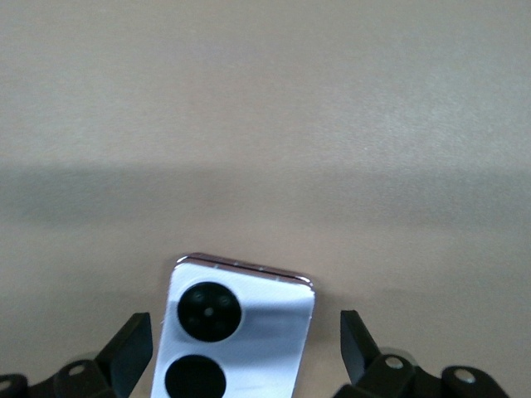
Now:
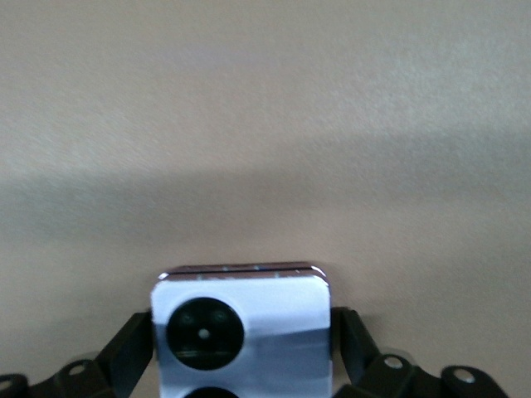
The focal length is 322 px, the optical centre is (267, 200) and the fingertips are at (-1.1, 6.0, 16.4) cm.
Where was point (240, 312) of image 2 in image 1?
[241, 301]
